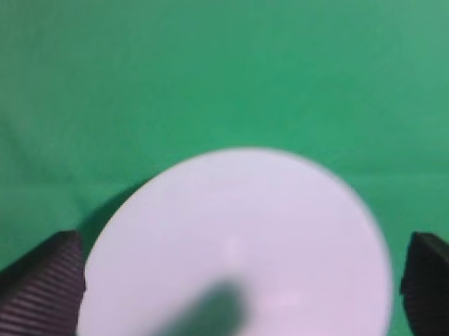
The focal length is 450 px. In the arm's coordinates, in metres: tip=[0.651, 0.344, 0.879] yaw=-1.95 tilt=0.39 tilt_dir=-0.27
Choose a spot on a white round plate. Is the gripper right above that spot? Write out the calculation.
White round plate: pixel (257, 209)
Going straight down, the gripper lands at: (251, 228)
Error right in the picture ≈ 0.002 m
Error up in the picture ≈ 0.008 m
Picture right, in the arm's axes = (cos(yaw), sin(yaw)) = (cos(-1.95), sin(-1.95)) = (-0.370, -0.929)
Picture up, in the arm's axes = (-sin(yaw), cos(yaw)) = (0.929, -0.370)
Move = error right × picture right + error up × picture up = 0.002 × (-0.370, -0.929) + 0.008 × (0.929, -0.370) = (0.007, -0.005) m
Goal = tip + move = (0.651, 0.344) + (0.007, -0.005) = (0.658, 0.339) m
Length of the move = √(0.007² + (-0.005)²) = 0.009 m
Lined up (within 0.02 m)? 0.009 < 0.02, so yes
